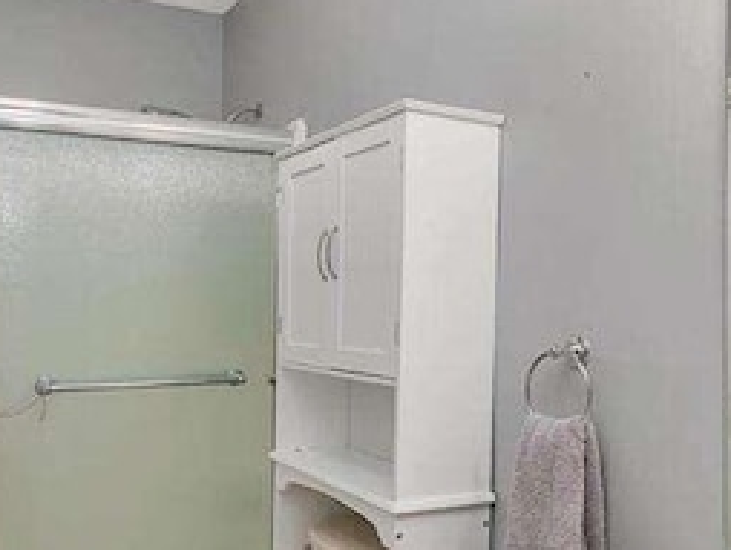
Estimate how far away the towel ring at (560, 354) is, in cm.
141.2
